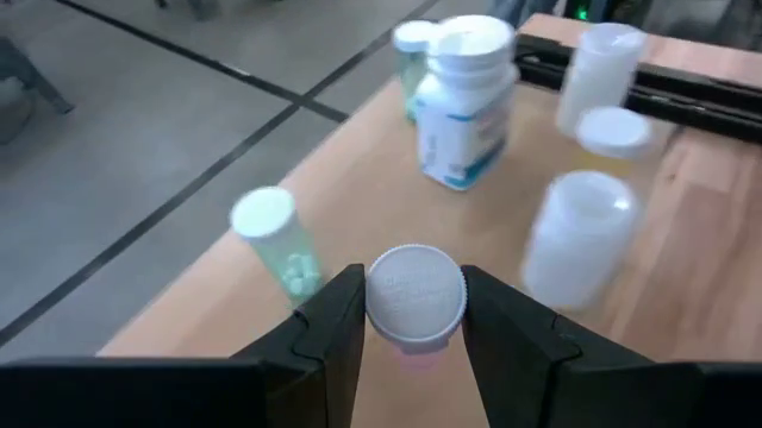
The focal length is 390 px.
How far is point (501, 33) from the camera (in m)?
0.18
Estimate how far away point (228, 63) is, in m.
2.36
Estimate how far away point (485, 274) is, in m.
0.10
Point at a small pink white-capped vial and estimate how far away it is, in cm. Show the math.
Pixel: (414, 294)
Edge pixels: (416, 244), (416, 353)
Size in the image = 353 − 244 = 109 px
Physical size ≈ 2.8 cm
Distance from the camera = focal length × physical size / size in the image = 390 × 2.8 / 109 = 10.0 cm
